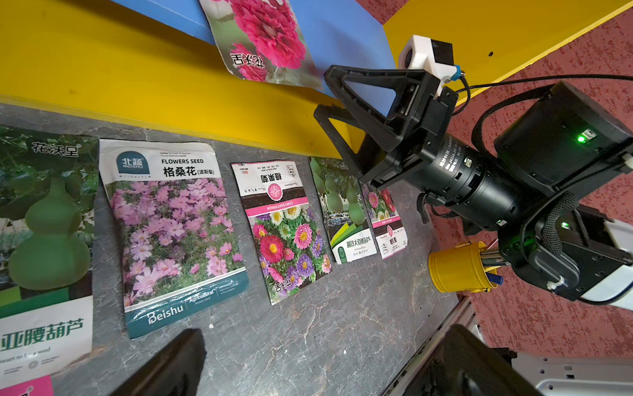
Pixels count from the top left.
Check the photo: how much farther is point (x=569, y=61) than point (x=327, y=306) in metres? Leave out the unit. 0.172
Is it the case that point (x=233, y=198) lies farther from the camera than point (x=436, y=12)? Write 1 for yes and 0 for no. 0
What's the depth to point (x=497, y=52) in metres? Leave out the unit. 0.335
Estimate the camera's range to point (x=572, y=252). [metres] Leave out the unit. 0.194
